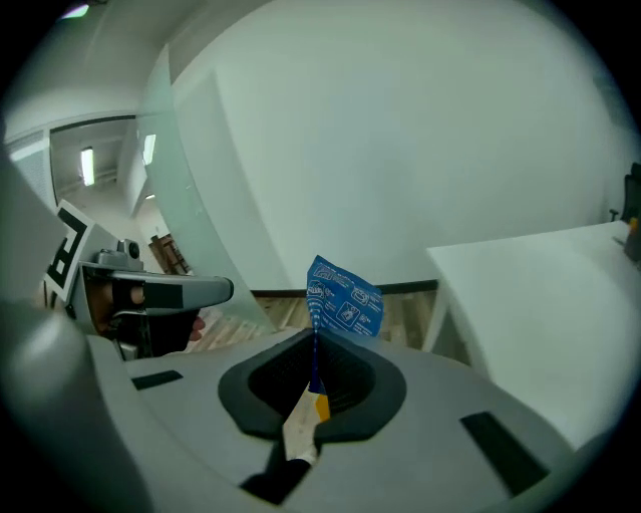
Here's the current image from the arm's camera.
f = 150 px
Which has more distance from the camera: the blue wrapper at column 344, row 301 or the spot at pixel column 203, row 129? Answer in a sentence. Comparing the blue wrapper at column 344, row 301 and the spot at pixel column 203, row 129, the more distant object is the spot at pixel column 203, row 129.
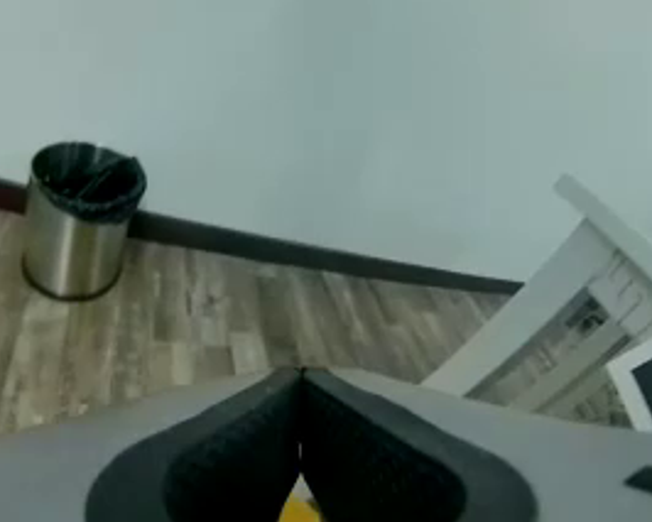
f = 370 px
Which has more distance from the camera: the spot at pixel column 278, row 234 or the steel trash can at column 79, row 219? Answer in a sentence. Comparing the spot at pixel column 278, row 234 and the steel trash can at column 79, row 219, the more distant object is the spot at pixel column 278, row 234.
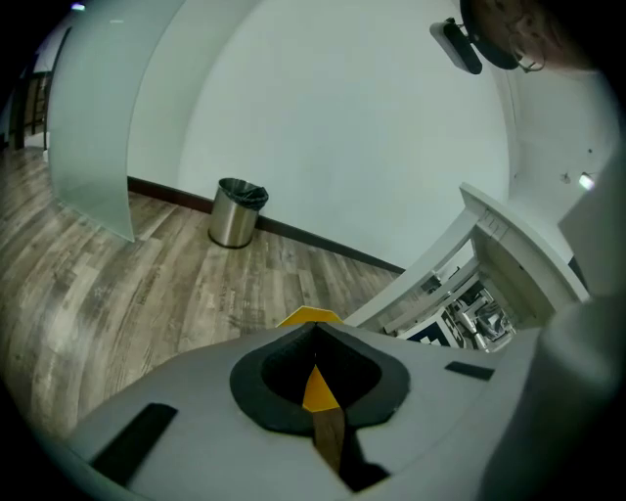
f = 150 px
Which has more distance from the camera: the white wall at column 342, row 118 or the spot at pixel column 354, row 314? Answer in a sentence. Comparing the white wall at column 342, row 118 and the spot at pixel column 354, row 314, the more distant object is the white wall at column 342, row 118.
